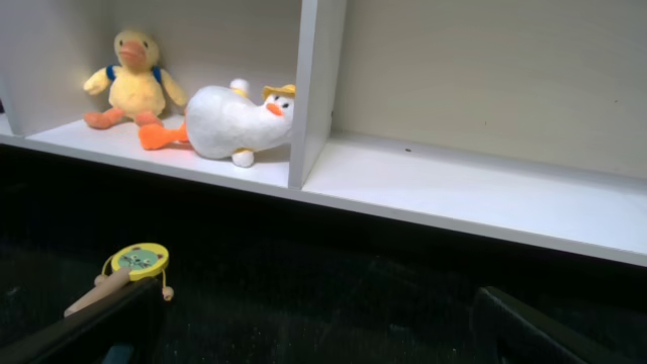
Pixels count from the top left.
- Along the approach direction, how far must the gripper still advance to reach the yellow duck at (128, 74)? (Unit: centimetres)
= 36.6
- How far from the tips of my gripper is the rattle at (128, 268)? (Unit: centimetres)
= 27.1
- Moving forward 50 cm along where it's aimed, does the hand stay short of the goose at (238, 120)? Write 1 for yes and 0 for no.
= 0
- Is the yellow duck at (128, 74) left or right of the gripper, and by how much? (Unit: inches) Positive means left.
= +10.2
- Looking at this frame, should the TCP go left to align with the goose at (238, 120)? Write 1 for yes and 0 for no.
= 1
